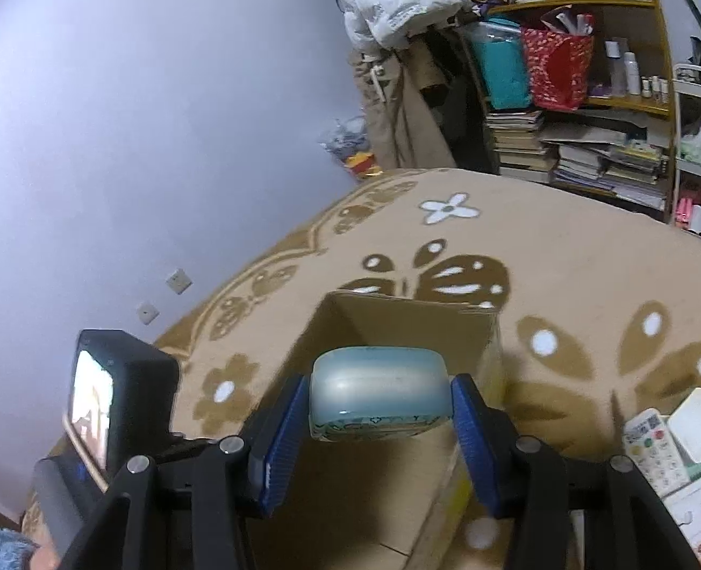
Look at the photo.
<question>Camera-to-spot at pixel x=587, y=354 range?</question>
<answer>237 mm</answer>
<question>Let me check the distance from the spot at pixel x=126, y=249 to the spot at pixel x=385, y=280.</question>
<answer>1175 mm</answer>
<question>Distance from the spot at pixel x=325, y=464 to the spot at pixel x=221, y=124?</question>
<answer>1258 mm</answer>
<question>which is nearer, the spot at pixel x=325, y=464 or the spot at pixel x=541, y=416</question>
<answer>the spot at pixel x=541, y=416</answer>
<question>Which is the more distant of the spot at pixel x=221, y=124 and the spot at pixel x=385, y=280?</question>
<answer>the spot at pixel x=221, y=124</answer>
